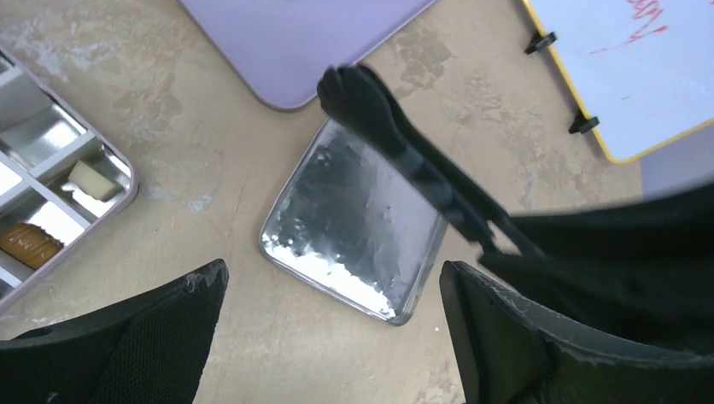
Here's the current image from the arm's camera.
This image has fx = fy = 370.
Between the surface at (329, 29) and the surface at (125, 237), the lens is nearest to the surface at (125, 237).
Seen from the camera, of the surface at (492, 49) and the surface at (380, 354) the further one is the surface at (492, 49).
The camera sees the surface at (645, 312) at a depth of 137mm.
The depth gap between the surface at (60, 362) and the farther surface at (26, 316) is 186mm.
The vector from the surface at (380, 354) to the surface at (492, 49) has a length of 423mm.
